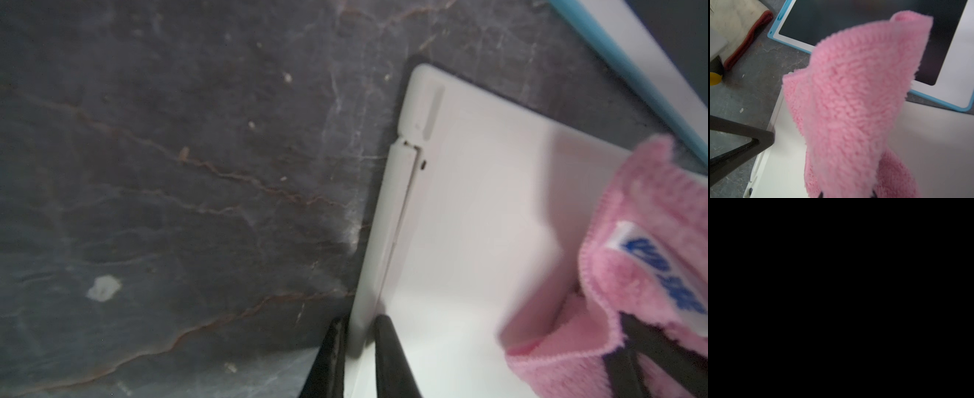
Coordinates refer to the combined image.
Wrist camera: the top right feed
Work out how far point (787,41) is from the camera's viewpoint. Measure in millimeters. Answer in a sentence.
Looking through the camera, point (787,41) is about 183mm away.

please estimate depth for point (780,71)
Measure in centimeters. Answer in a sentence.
Point (780,71) is at a depth of 17.7cm.

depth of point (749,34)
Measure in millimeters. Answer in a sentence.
The range from the camera to point (749,34) is 209mm.

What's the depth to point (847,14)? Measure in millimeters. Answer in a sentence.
The camera sees point (847,14) at a depth of 152mm.

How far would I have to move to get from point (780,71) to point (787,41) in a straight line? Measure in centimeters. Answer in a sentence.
The straight-line distance between point (780,71) and point (787,41) is 4.8cm.

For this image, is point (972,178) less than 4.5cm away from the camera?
nope

